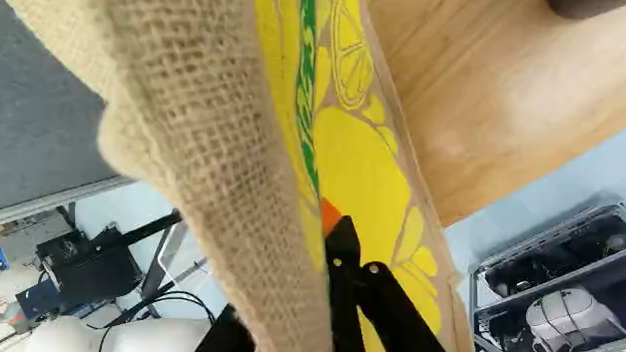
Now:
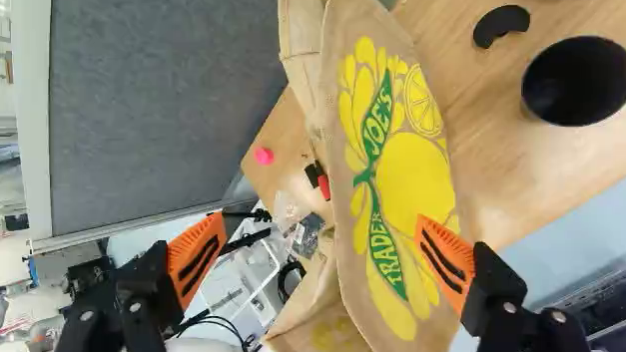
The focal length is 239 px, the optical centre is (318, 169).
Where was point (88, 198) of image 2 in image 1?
out of view
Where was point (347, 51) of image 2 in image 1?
out of view
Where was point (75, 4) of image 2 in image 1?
out of view
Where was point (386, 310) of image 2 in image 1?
hidden
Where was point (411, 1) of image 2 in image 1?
out of view
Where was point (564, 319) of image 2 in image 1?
on the gripper
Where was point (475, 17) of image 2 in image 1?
out of view
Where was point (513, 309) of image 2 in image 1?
on the gripper
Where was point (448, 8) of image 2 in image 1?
out of view
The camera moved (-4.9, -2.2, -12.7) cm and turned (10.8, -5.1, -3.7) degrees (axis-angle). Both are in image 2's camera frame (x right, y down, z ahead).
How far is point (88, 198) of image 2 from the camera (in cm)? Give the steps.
Match in image 1: out of view, so can't triangulate
Estimated depth ~ 59.7 cm
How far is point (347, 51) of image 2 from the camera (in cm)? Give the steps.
Match in image 1: out of view, so can't triangulate
Estimated depth ~ 27.0 cm
